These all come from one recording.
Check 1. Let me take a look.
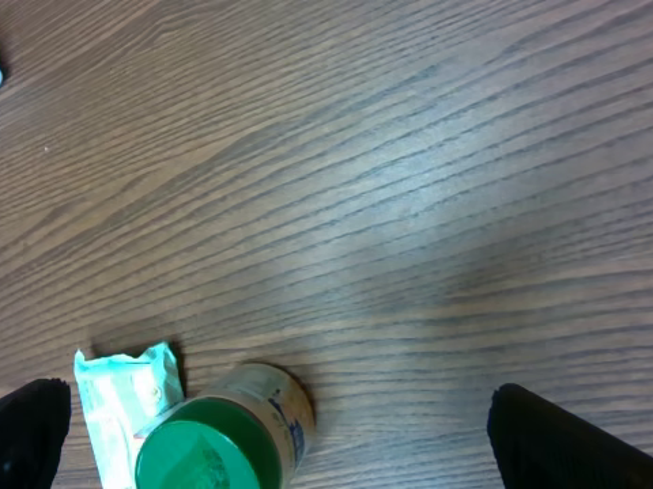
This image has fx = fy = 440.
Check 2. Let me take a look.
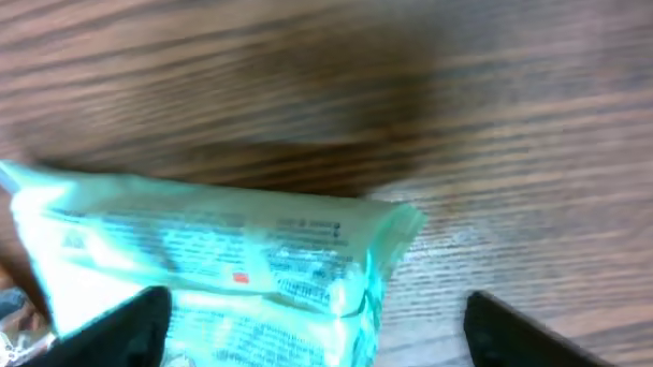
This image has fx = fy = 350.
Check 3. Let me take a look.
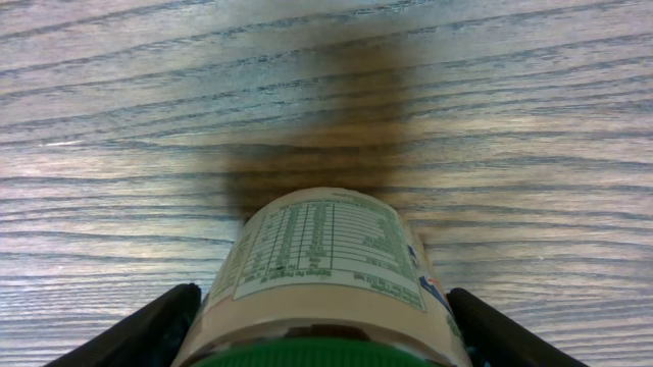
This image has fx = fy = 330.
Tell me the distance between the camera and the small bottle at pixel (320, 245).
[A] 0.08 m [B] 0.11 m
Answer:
A
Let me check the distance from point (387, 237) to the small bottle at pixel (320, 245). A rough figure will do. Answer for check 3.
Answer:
0.02 m.
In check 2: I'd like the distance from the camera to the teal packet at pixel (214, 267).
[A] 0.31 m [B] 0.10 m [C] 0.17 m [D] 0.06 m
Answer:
B
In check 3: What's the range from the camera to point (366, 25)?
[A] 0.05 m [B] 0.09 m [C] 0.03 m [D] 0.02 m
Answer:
B
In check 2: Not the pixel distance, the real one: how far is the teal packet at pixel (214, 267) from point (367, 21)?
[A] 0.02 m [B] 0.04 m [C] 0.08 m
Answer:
C
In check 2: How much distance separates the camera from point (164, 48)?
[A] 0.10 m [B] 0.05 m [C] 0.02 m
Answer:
A
